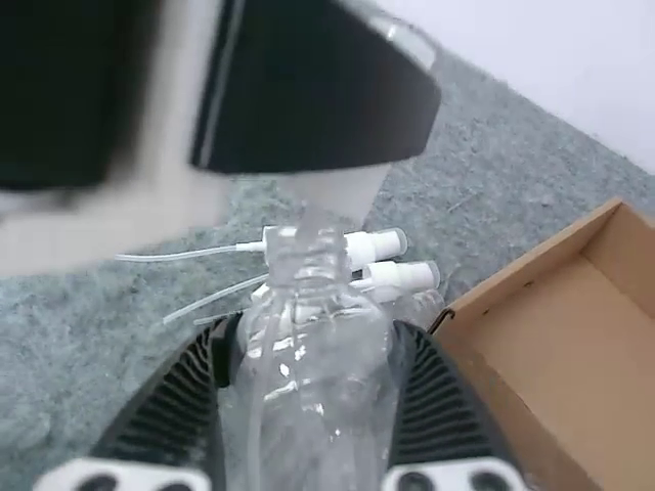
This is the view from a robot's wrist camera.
How long would a straight line from pixel (412, 335) to pixel (339, 346) be, in cm?

about 1.9 cm

Quick one: depth of pixel (191, 451), in cm?

about 8.2 cm

Pixel (495, 33) and pixel (610, 18): which of them is farther from the lens?

pixel (495, 33)

What is the depth value of pixel (289, 272), in cm?

about 11.8 cm

What's the length of the vector from pixel (289, 272) to pixel (191, 451), in cm?

about 4.8 cm

How far off is pixel (412, 335) from whoever took this picture, in cm?

about 11.7 cm

how far away is pixel (339, 346) from the camera in this shot
Answer in cm.

about 11.4 cm

